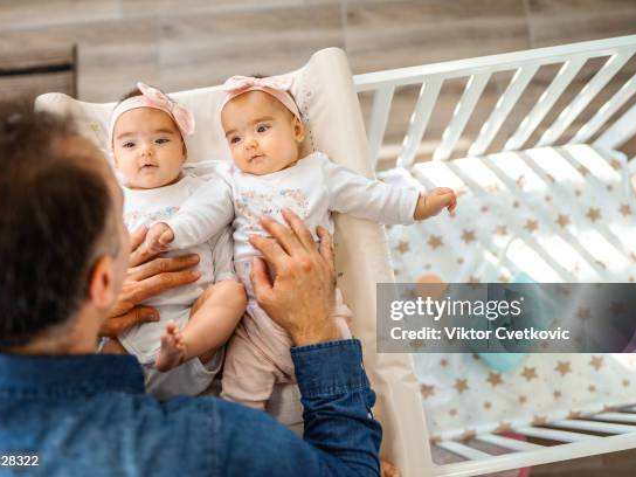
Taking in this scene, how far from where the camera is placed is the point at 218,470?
0.61 meters

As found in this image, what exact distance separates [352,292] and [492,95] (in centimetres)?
118

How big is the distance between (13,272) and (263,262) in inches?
19.7

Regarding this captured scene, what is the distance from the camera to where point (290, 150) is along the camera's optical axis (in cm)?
106

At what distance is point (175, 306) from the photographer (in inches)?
37.9

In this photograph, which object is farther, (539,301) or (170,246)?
(539,301)

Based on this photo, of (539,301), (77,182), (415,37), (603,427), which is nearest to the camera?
(77,182)

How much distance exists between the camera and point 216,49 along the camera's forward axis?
191 cm

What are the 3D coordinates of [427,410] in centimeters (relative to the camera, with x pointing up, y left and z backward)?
(-41, -26, -124)

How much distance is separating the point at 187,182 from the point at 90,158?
0.49 meters

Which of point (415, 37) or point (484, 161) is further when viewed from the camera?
point (415, 37)

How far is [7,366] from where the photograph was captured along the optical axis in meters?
0.57

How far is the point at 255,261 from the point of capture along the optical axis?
38.1 inches

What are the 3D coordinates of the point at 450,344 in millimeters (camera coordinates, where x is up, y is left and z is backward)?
(-260, -326, -1279)

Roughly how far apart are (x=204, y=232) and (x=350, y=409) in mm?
426

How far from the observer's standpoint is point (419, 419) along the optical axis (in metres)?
0.92

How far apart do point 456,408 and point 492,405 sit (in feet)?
0.28

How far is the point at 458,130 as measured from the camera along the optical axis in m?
1.28

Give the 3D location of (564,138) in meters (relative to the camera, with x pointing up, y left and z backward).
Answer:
(0.33, -0.82, -1.74)

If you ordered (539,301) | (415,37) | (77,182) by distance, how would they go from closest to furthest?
1. (77,182)
2. (539,301)
3. (415,37)

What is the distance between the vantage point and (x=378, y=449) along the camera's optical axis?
80 cm

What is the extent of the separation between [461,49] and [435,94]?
35.7 inches
